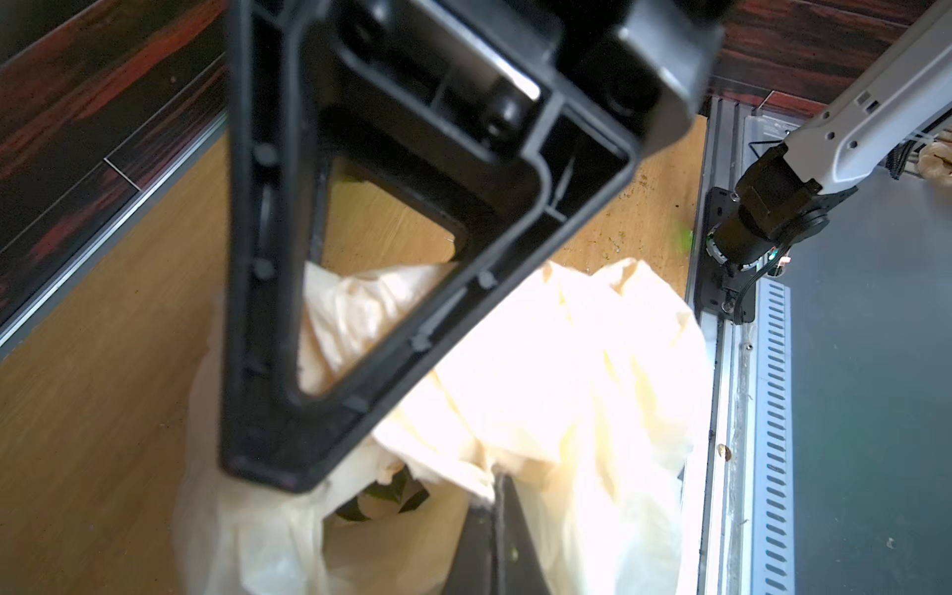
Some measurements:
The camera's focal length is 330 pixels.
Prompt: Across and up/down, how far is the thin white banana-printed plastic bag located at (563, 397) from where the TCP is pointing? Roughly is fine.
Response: That's 20 mm right and 25 mm up.

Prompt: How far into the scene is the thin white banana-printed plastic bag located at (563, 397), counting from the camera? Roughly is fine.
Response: I'd say 90 mm.

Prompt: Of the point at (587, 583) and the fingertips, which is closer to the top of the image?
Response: The fingertips are nearer the top of the image than the point at (587, 583).

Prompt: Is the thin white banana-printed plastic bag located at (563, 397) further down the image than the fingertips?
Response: No.

